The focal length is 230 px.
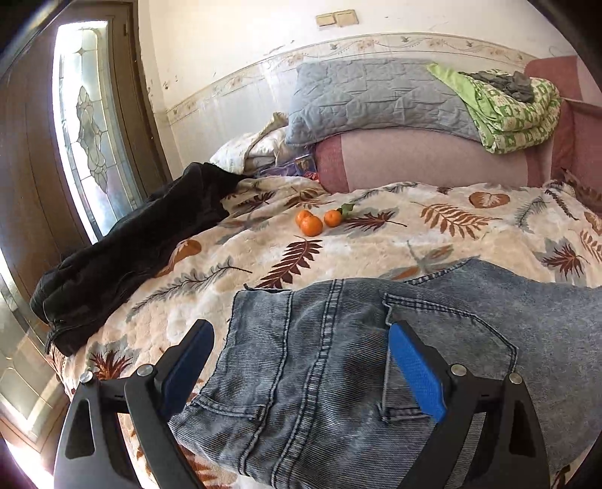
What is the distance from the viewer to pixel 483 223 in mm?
283

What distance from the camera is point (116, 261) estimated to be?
0.34 meters

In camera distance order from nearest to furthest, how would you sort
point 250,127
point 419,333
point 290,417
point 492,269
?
1. point 290,417
2. point 419,333
3. point 492,269
4. point 250,127

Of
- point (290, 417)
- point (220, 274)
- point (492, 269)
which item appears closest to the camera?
point (290, 417)

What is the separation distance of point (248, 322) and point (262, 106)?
98.1 cm

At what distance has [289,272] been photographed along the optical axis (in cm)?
32.3

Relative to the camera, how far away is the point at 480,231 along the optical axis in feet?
0.91

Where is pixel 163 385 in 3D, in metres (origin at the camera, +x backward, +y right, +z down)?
(-0.064, -0.049, 0.046)

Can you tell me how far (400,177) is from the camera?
0.58 metres

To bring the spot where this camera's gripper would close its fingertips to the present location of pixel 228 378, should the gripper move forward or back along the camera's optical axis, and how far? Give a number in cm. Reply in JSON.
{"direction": "forward", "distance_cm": 3.1}

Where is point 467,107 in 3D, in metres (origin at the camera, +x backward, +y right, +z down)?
(-0.409, 0.463, -0.420)

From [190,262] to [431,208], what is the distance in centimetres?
46.9

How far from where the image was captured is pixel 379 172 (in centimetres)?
59.7

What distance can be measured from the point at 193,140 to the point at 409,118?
3.440 feet

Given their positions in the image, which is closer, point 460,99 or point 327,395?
point 327,395

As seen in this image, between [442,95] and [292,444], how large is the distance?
0.77 metres

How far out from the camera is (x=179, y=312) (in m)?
0.28

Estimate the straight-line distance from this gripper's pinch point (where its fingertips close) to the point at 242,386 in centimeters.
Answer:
7.8

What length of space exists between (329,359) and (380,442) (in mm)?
69

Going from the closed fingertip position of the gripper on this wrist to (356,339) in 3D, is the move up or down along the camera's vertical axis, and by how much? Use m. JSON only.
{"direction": "down", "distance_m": 0.021}

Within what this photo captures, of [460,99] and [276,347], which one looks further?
[460,99]

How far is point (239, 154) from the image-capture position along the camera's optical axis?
0.70m

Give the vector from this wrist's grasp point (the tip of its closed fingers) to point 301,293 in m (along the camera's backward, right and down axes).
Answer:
(-0.080, 0.001, -0.003)

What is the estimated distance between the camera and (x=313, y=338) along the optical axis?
0.17m

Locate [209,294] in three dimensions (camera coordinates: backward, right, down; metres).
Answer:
(-0.294, -0.123, 0.049)

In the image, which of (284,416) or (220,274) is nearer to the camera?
(284,416)

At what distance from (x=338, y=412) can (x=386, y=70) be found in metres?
0.85
